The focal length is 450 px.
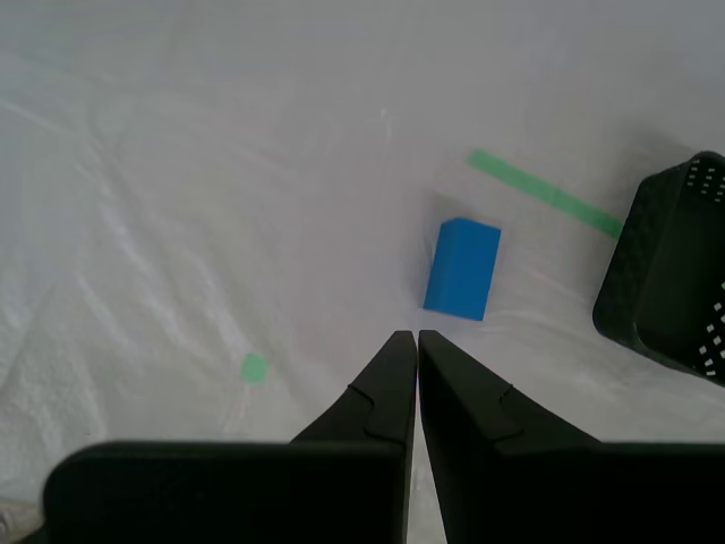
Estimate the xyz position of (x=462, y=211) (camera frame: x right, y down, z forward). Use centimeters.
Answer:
(8.3, -5.9, 40.8)

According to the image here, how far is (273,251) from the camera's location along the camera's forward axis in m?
0.371

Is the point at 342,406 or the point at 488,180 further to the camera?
the point at 488,180

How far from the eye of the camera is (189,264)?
0.357m

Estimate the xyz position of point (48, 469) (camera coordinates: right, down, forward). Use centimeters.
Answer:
(-24.3, 14.6, 33.2)

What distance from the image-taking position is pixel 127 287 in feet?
1.138

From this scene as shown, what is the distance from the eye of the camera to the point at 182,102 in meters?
0.360

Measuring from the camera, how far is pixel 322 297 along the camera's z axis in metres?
0.379

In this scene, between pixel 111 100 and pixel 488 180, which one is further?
pixel 488 180

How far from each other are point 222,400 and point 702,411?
0.475 m

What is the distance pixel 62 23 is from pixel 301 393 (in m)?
0.348

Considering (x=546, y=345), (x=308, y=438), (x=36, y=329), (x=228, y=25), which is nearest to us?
(x=308, y=438)

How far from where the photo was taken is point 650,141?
454 millimetres

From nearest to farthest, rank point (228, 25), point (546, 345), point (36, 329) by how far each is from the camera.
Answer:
point (36, 329)
point (228, 25)
point (546, 345)

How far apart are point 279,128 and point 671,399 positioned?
46.3 centimetres

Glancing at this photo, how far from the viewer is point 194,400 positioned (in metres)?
0.354

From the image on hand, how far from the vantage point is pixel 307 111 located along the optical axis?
1.251 feet

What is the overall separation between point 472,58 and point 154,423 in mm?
422

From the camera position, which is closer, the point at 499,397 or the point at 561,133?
the point at 499,397

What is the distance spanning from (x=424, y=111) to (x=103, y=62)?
26.6 cm

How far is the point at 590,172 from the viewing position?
437 millimetres

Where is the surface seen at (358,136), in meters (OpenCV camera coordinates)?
(-0.011, -0.122, 0.390)

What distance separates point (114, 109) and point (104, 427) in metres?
0.249
